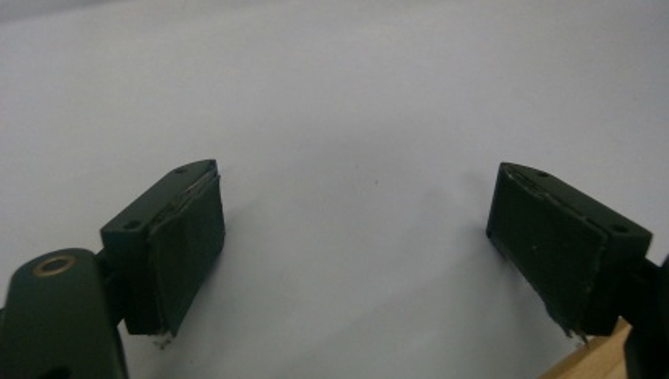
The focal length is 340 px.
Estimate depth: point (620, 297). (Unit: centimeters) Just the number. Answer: 6.6
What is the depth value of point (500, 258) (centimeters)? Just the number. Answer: 10.0
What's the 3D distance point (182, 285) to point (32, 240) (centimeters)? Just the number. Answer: 6.6
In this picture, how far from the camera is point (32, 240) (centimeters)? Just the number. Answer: 10.1
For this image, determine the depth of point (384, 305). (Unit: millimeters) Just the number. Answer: 92
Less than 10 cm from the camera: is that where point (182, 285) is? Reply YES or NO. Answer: YES
